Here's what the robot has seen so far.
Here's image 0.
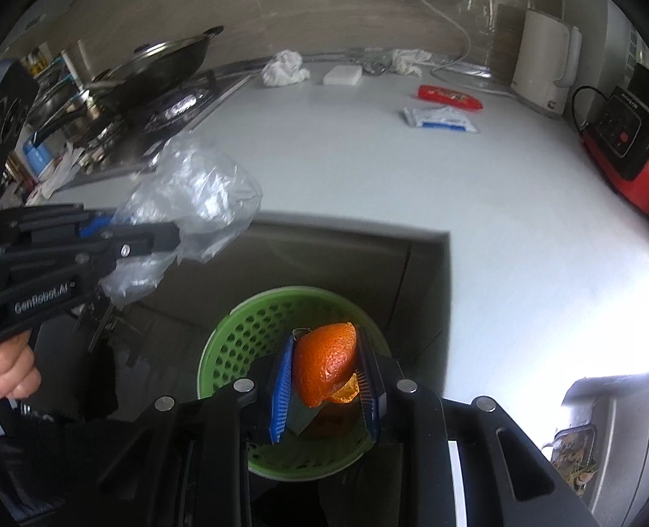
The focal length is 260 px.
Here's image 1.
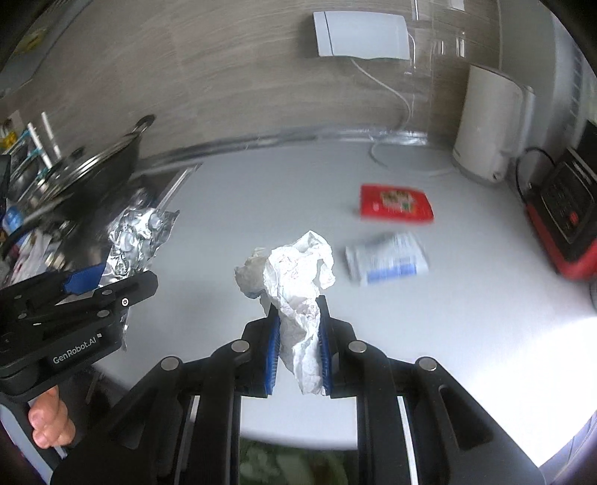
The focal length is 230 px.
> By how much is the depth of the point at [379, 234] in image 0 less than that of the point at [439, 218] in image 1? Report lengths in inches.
3.3 in
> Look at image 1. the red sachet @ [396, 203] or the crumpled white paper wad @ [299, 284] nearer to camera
The crumpled white paper wad
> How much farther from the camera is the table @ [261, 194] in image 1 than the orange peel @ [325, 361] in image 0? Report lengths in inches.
12.2 in
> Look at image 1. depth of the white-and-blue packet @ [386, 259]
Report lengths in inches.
10.6 in
